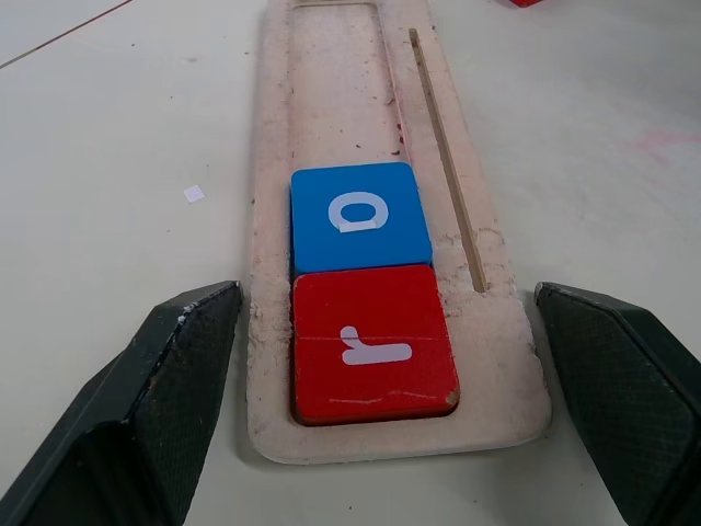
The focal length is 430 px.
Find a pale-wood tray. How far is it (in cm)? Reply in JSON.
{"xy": [360, 132], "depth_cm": 12.8}
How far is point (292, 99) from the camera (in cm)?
13.5
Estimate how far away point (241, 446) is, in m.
0.088
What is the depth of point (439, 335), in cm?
8.7
